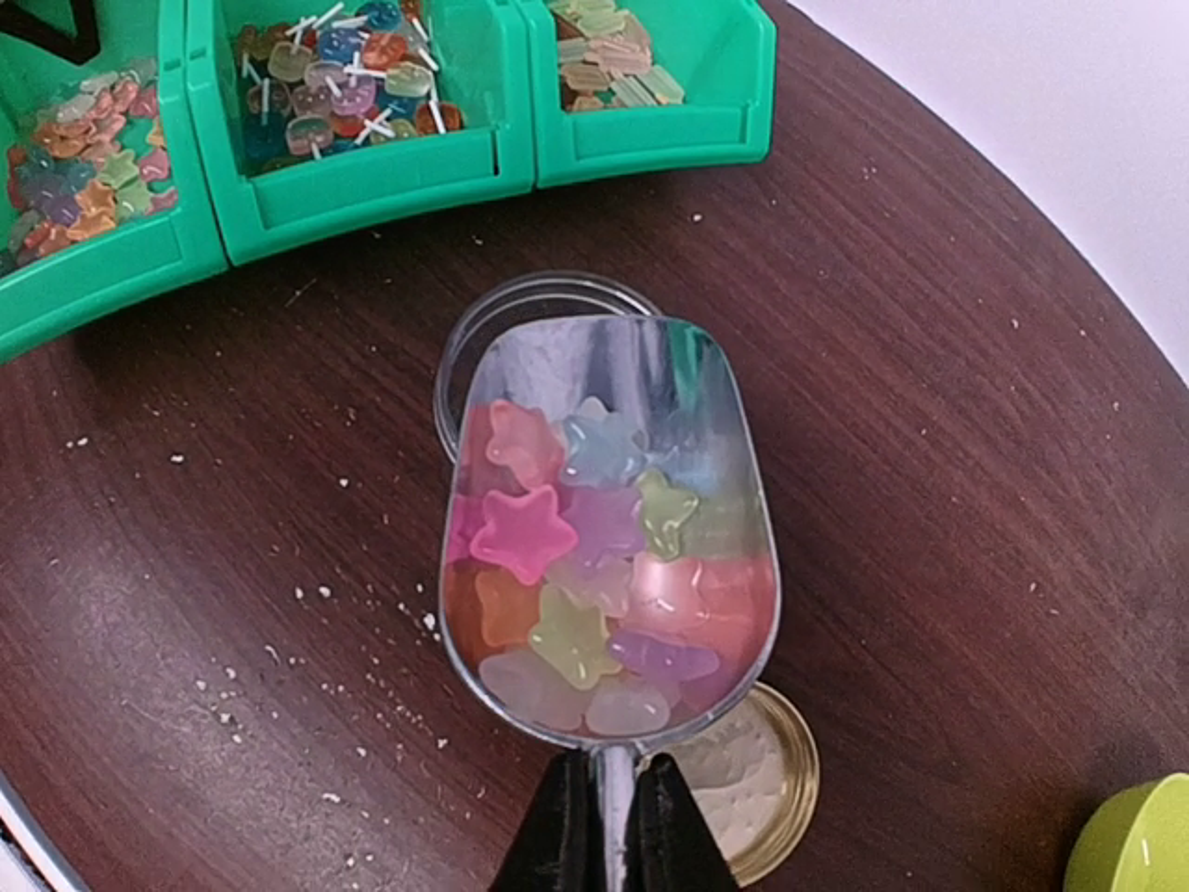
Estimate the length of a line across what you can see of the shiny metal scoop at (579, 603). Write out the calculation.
True span ≈ 5.6 cm
Endpoints: (441, 603), (779, 603)
Span in the image = 779 - 441 = 338 px
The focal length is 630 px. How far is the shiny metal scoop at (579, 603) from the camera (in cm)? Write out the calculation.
Depth = focal length * true span / span in the image = 630 * 5.6 / 338 = 10.4 cm
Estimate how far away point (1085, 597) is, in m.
0.284
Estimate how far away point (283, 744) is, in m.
0.186
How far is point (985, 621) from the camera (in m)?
0.264
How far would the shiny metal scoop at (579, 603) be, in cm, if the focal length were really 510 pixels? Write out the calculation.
Depth = focal length * true span / span in the image = 510 * 5.6 / 338 = 8.4 cm
